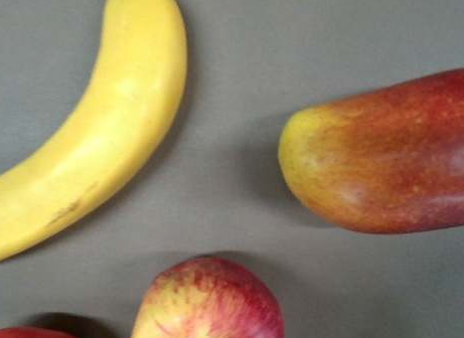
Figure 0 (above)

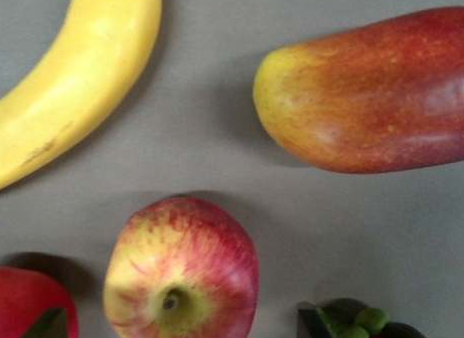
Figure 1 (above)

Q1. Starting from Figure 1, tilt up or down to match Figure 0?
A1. Up.

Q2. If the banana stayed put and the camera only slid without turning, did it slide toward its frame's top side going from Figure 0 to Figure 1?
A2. No.

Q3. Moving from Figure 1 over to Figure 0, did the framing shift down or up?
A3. Up.

